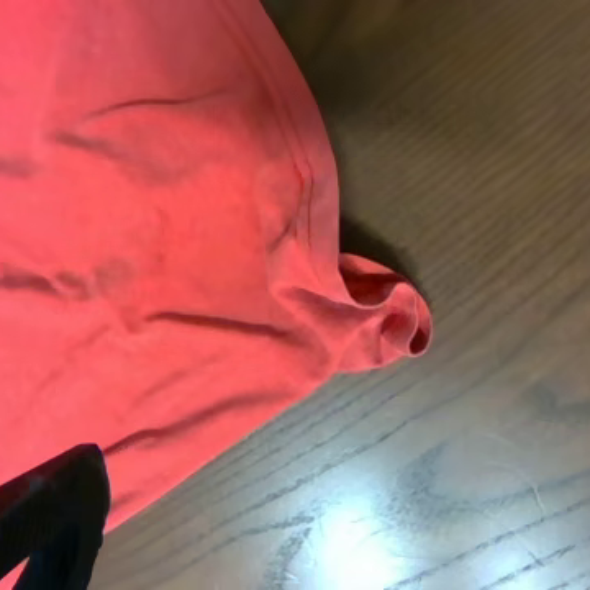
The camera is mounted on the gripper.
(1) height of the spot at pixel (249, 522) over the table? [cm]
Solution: 0.0 cm
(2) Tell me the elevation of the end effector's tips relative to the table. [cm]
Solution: 15.9 cm
